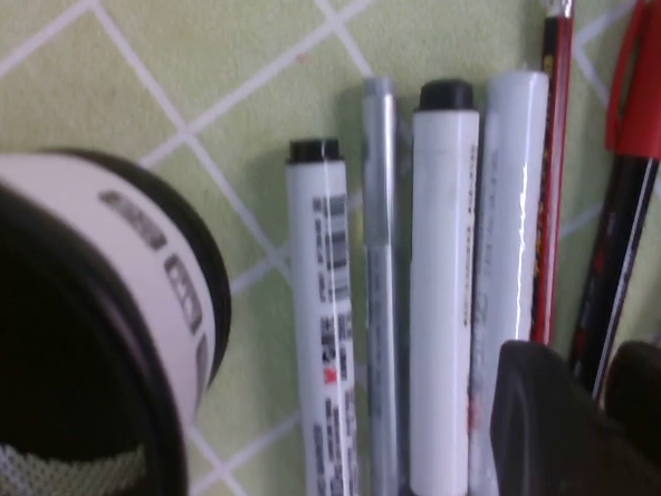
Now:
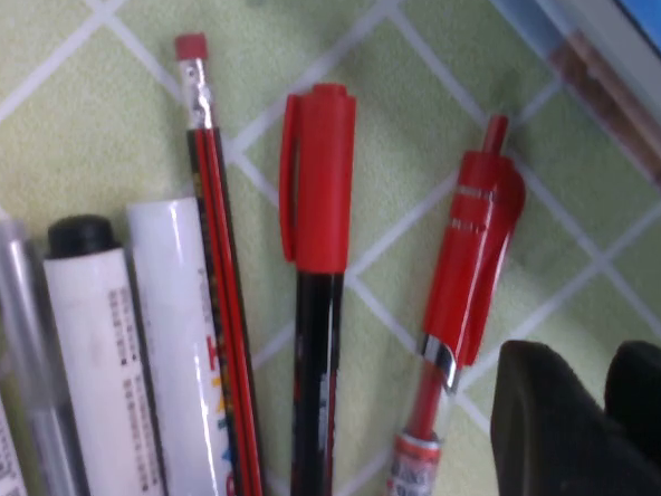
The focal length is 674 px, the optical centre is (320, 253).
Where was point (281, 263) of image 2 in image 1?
[597, 151]
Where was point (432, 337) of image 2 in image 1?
out of view
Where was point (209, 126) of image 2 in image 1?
[567, 16]
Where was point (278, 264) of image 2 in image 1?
[591, 153]
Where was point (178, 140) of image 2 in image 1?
[529, 27]
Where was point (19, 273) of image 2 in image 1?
[387, 123]
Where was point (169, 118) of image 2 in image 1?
[525, 7]
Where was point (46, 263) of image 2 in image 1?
[419, 114]
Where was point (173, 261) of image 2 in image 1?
[528, 127]
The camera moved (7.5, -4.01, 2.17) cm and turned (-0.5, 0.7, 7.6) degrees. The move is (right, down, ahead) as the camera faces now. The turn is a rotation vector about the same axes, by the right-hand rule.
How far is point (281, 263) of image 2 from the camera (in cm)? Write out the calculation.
Same point in image 1: (597, 151)
Lens distortion: small
Without the rotation = (597, 151) rotated by (0.5, -0.7, -7.6) degrees = (572, 110)
Parallax in x = 572 - 281 = 291 px
Pixels from centre = 572 - 320 = 252 px
Depth = (focal length * move right - pixels from centre * move ahead) / parallax = (674 * 7.5 - 252 * 2.17) / 291 = (5055 - 546.84) / 291 = 4508.16 / 291 = 15.5 cm
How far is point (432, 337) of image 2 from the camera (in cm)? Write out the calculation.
Same point in image 1: out of view, so can't triangulate
Estimated depth ~ 15.6 cm
